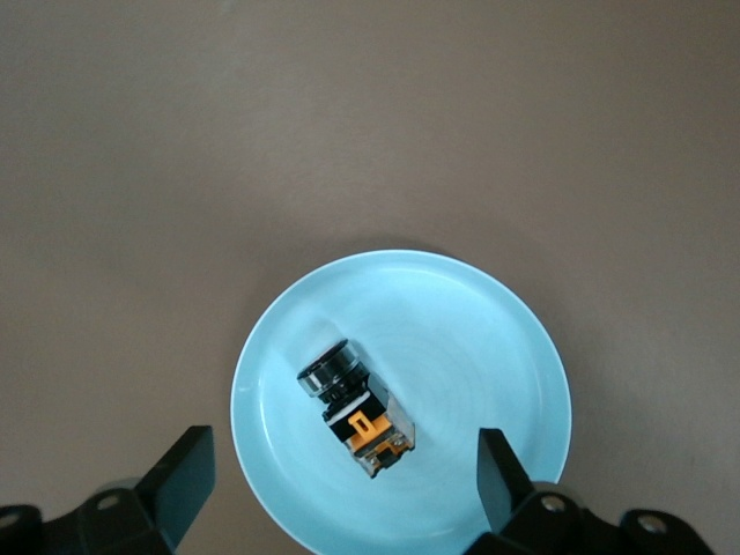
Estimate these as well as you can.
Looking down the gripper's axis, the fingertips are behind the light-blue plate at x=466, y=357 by 0.09 metres.
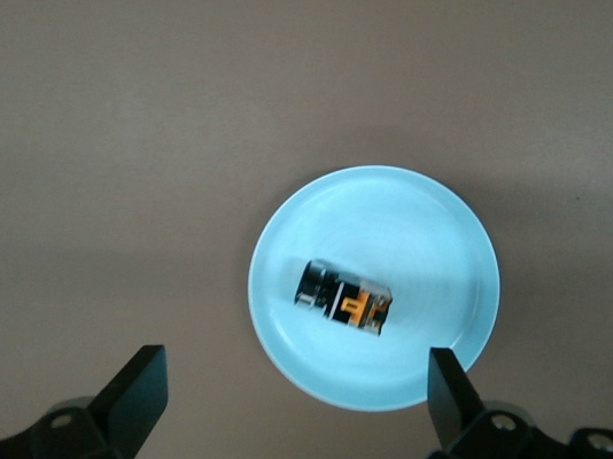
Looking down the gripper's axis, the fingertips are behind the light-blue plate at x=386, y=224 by 0.18 metres.
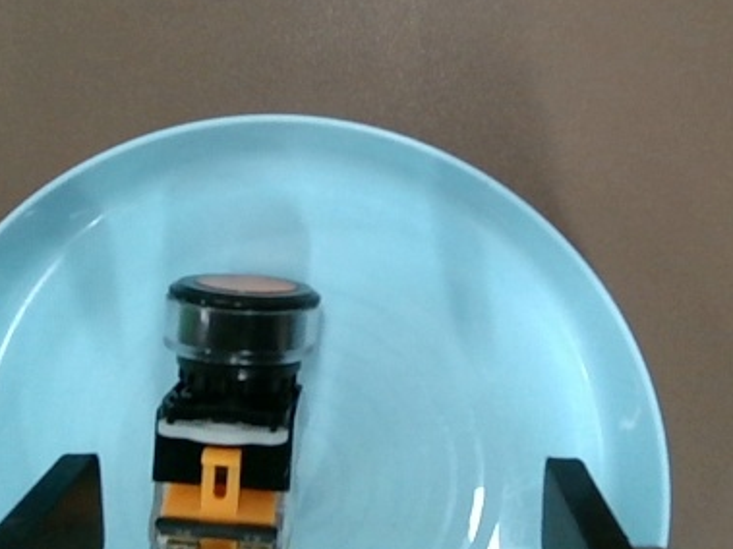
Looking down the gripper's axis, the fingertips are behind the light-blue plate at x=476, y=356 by 0.03 metres.
